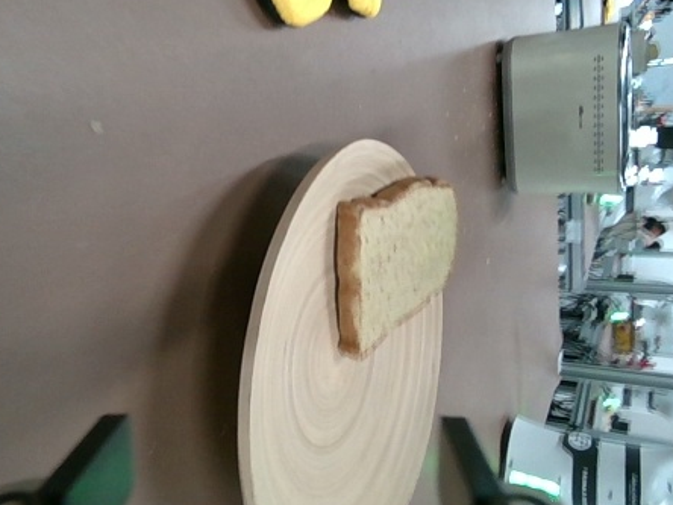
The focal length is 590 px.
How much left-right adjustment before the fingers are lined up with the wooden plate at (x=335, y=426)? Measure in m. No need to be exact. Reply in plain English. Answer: The left/right gap between the gripper fingers and the wooden plate measures 0.02 m to the right.
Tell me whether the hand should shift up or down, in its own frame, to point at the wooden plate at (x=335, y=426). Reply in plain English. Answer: In the tool frame, pointing straight at the wooden plate at (x=335, y=426) requires the gripper to move down.
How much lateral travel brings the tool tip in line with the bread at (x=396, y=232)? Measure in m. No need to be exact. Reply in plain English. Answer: The off-center distance of the bread at (x=396, y=232) from the gripper centerline is 0.06 m to the right.
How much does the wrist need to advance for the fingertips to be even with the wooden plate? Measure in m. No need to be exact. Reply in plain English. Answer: Projected onto the approach axis, the distance from the fingertips to the wooden plate comes to 0.25 m.
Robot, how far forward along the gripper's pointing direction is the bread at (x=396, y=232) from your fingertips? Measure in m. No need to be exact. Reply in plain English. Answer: The forward offset of the bread at (x=396, y=232) from the gripper's fingertips along the gripper's axis is 0.27 m.
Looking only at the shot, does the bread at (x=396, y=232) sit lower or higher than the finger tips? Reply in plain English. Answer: In the shot, the bread at (x=396, y=232) appears higher than the finger tips.
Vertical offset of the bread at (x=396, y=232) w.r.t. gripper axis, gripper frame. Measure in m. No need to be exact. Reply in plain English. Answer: Seen from the wrist camera, the bread at (x=396, y=232) sits off the gripper axis vertically, at 0.04 m up.
